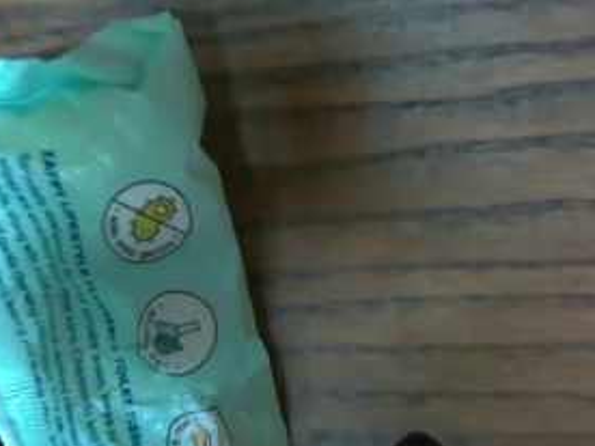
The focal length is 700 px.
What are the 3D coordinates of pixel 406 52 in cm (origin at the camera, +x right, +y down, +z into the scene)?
(1.8, -2.9, 12.0)

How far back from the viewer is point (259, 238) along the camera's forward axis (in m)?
0.13

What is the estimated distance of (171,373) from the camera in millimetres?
107

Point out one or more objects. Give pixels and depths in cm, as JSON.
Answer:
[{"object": "green packet", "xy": [35, 322], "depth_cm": 10.0}]

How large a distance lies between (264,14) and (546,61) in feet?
0.16

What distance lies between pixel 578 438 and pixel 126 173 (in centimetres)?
9.7

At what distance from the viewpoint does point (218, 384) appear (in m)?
0.11

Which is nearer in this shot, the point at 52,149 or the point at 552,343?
the point at 52,149

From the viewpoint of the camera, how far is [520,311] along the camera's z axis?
0.13 m

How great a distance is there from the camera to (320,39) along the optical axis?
4.70 inches

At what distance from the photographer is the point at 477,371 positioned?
133 millimetres

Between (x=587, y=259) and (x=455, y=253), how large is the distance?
0.89 inches

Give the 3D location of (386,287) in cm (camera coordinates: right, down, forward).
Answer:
(1.6, 1.2, 12.9)

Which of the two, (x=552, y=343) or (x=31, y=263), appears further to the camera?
(x=552, y=343)

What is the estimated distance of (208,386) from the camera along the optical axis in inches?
4.35

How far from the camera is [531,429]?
13.5 centimetres

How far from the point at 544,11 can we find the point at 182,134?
63mm
